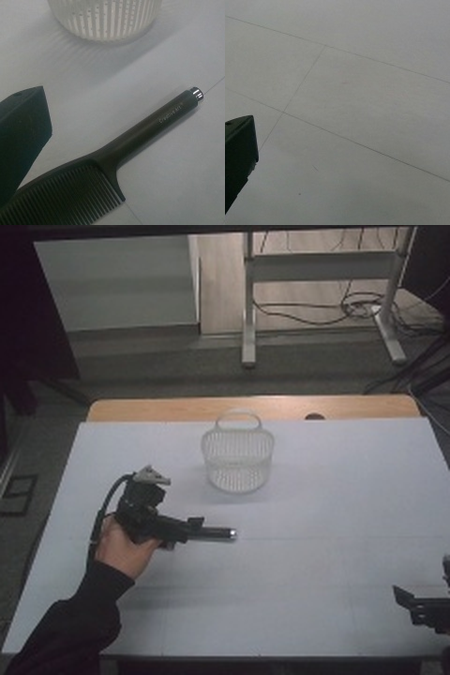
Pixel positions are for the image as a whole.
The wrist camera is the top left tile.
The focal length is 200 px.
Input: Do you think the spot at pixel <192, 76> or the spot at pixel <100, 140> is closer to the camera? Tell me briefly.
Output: The spot at pixel <100, 140>.
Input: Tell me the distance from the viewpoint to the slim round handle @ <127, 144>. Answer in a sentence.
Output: Its depth is about 0.168 m.
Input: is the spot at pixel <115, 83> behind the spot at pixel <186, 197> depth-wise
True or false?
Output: true
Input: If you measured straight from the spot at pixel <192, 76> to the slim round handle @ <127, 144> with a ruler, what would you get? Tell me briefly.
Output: approx 0.110 m
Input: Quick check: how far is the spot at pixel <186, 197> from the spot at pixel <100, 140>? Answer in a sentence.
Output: I'd say 0.088 m.
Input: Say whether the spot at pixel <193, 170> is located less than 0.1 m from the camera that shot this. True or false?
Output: false
